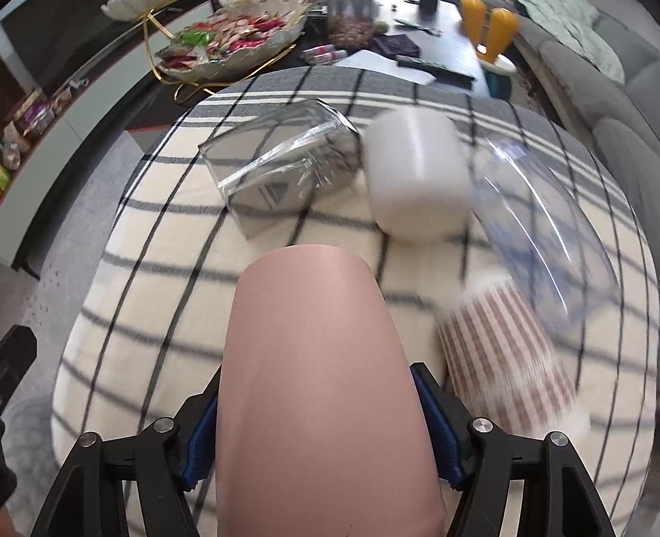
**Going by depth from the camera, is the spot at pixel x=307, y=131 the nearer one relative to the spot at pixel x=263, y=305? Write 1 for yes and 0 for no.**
0

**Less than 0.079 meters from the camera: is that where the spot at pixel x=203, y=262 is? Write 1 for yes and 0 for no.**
0

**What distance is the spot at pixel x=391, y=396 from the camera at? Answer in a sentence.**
Its depth is about 0.074 meters.

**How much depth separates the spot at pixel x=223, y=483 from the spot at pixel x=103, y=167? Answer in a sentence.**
That's about 0.956 meters.

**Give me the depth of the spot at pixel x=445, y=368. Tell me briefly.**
Estimated at 0.155 meters.

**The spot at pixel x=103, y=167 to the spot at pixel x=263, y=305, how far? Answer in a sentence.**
It comes to 1.522 meters.

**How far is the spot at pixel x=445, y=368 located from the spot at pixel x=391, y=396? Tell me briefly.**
0.099 meters or so.

